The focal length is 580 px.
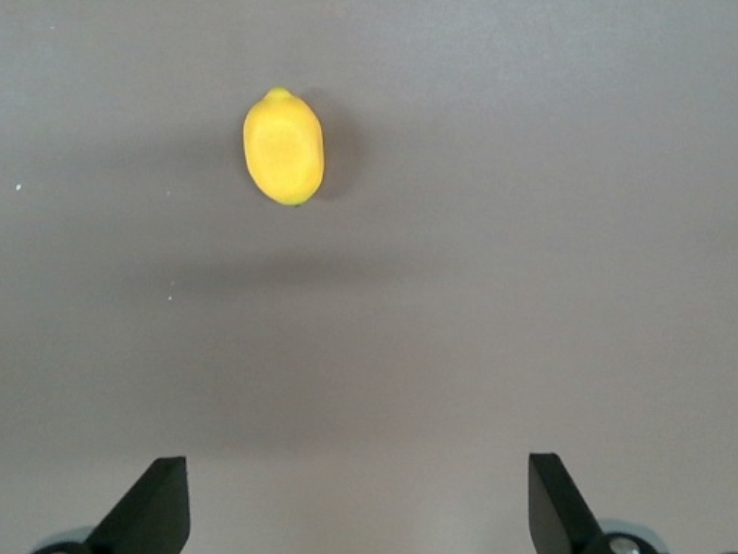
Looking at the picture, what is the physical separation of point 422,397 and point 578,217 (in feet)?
0.727

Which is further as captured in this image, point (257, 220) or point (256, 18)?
point (257, 220)

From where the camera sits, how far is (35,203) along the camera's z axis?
0.516 m

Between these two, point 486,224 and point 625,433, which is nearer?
point 486,224

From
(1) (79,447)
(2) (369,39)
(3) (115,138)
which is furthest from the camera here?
(1) (79,447)

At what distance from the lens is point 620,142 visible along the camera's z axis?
46.5 centimetres

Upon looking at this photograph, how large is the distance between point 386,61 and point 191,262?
24.4cm

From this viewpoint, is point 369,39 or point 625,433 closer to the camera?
point 369,39

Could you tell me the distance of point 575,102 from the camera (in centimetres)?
45.7

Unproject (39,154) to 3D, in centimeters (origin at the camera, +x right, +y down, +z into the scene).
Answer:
(-28.1, -10.5, 50.0)

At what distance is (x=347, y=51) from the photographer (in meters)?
0.457

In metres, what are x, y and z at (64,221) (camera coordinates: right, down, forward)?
(-0.268, -0.049, 0.519)

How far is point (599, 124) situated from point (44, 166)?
0.472 meters

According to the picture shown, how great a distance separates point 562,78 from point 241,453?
458 mm

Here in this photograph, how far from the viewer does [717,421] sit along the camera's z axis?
54.4cm

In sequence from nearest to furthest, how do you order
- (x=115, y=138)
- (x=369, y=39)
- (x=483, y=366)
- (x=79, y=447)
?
(x=369, y=39)
(x=115, y=138)
(x=483, y=366)
(x=79, y=447)

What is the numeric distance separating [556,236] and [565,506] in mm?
402

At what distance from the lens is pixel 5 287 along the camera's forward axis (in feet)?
1.786

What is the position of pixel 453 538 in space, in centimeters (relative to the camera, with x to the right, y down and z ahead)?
(8.8, 27.2, 60.7)

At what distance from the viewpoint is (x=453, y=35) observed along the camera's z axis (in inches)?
17.60

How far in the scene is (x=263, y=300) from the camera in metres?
0.532

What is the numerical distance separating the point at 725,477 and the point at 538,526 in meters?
0.542

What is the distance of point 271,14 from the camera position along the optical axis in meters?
0.451
